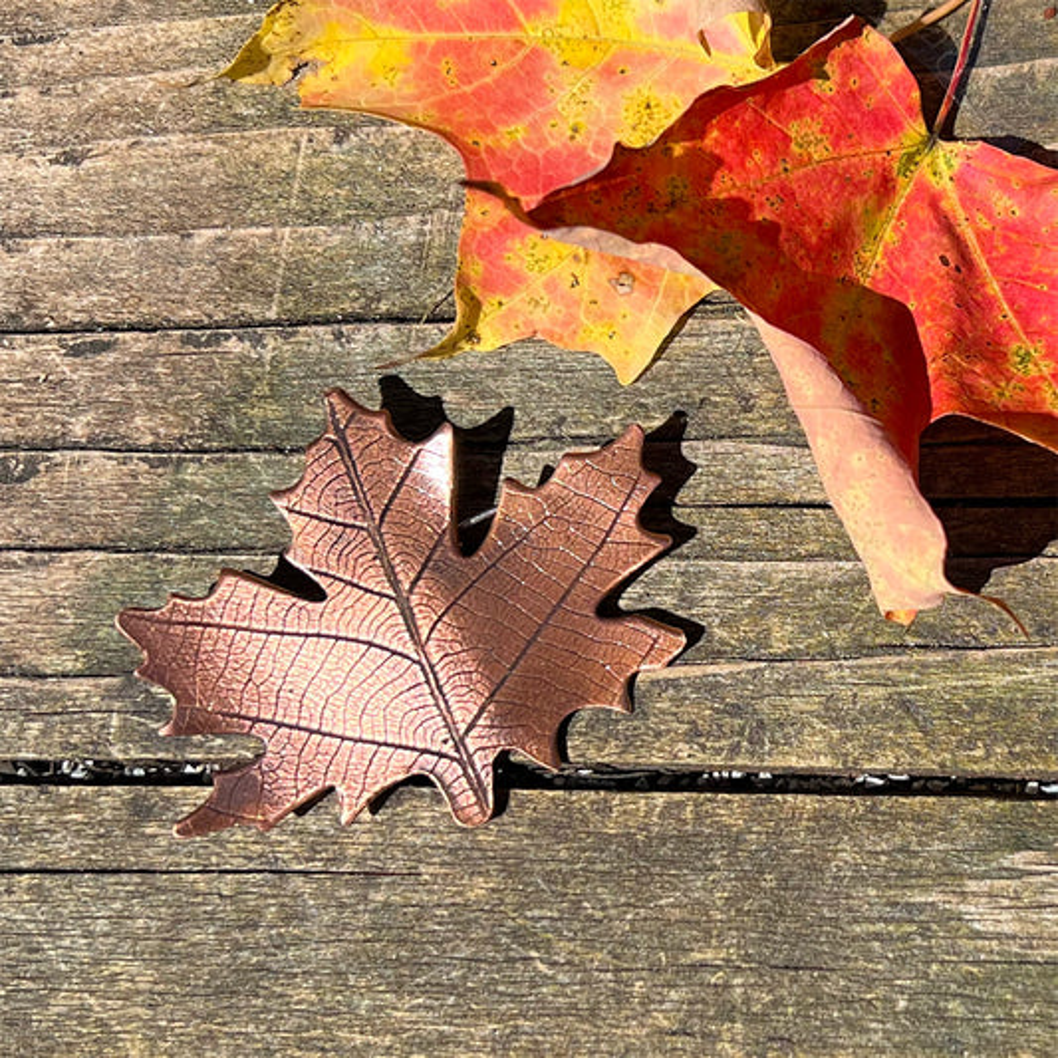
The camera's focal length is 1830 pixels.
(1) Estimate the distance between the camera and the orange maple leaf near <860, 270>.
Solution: 11.1 in
